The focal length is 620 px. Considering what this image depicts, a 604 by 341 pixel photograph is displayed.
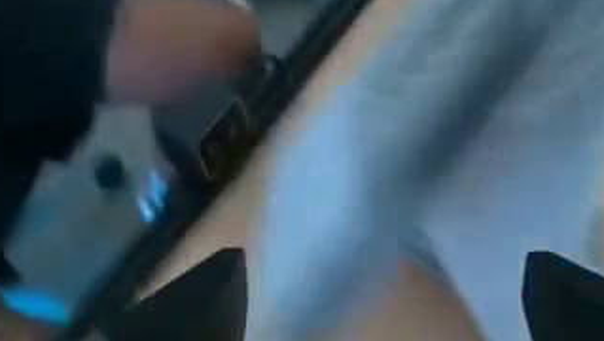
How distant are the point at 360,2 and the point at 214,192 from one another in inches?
7.17

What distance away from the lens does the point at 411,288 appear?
34.7cm

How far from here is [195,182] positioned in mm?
376

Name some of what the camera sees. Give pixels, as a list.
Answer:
- towel [491, 127]

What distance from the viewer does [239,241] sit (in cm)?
36.8

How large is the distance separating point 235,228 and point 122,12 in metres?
0.40

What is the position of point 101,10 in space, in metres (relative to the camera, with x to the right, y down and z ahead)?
(-0.217, -0.173, 0.686)

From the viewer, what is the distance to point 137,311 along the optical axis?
8.1 cm

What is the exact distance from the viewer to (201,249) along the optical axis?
14.45 inches

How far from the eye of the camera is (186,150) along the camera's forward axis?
1.139ft

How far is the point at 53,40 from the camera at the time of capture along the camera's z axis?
669 mm

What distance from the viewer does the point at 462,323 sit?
1.100 ft

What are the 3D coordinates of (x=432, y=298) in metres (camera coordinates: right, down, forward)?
(0.074, 0.072, 0.344)
